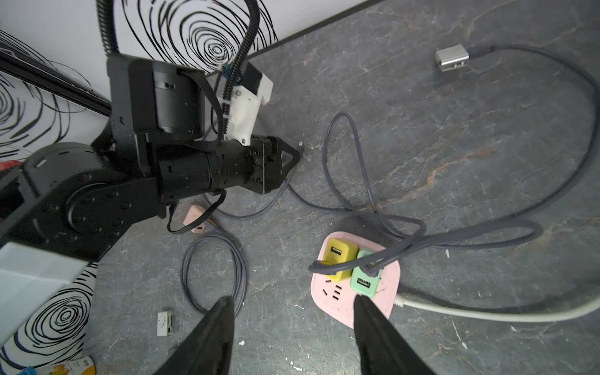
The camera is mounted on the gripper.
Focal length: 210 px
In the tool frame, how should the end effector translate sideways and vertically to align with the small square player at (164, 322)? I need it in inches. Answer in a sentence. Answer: Move the gripper 9.7 inches to the left and 12.0 inches down.
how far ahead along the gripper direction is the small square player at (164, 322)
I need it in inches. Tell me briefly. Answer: 7.2 inches ahead.
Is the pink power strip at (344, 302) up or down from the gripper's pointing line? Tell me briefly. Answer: Go down.
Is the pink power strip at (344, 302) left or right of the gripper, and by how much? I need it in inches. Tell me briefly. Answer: Estimate: 2.4 inches to the right.
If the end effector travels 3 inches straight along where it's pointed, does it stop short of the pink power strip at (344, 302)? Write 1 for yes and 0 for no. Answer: 1
